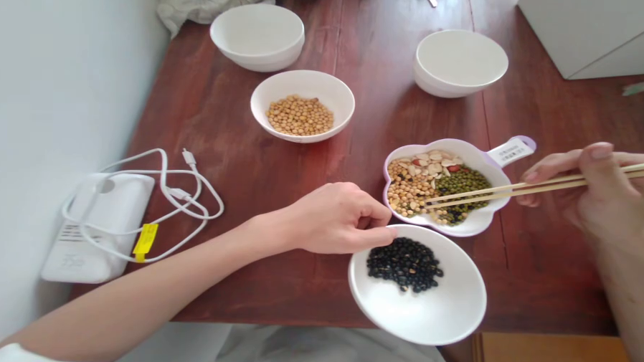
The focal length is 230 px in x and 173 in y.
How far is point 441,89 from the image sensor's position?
0.27 m

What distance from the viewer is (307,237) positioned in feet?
0.70

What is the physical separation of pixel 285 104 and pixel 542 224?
385 millimetres

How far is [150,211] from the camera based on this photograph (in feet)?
0.97

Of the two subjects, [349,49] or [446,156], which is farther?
[349,49]

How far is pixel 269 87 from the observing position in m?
0.27

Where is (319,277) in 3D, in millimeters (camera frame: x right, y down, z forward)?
(-2, 144, 263)

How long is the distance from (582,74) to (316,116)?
407 mm

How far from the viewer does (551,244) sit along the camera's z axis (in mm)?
260

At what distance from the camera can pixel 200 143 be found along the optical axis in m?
0.31

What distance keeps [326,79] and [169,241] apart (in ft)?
1.04

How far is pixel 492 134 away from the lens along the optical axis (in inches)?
11.75

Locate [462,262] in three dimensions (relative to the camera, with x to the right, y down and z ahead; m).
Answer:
(0.137, 0.105, 0.215)

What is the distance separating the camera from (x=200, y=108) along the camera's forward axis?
32.5 centimetres

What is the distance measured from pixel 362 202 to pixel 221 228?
0.18m

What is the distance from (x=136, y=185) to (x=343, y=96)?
10.96 inches

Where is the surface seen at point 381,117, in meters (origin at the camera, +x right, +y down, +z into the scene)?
(0.085, -0.120, 0.311)

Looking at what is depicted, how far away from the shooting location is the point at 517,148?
0.25m

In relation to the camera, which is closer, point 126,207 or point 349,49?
point 126,207

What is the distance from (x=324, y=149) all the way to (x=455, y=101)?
8.53 inches
